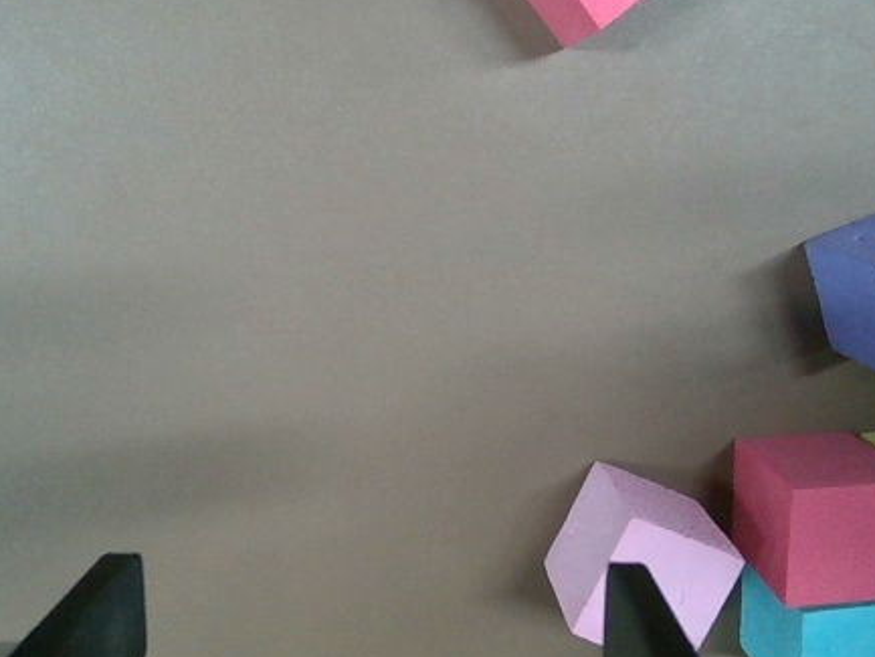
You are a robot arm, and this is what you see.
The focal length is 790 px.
Which way, and how far, should the hand shift sideways to be centered on the hot-pink cube near (825, 506)?

7.5 in right

How far must I push the gripper forward so the fingertips line up with the hot-pink cube near (825, 506)?

7.1 in

